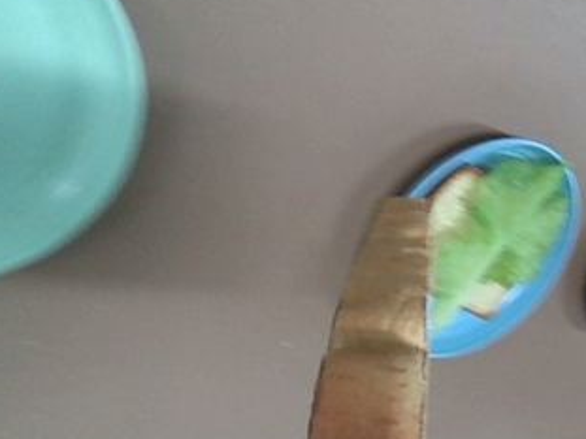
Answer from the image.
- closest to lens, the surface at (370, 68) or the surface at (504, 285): the surface at (370, 68)
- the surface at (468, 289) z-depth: 0.533 m
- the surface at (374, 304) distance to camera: 0.135 m
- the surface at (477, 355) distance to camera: 0.665 m
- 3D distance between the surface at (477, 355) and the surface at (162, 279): 0.322 m
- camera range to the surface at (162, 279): 0.491 m
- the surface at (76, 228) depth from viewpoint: 0.431 m
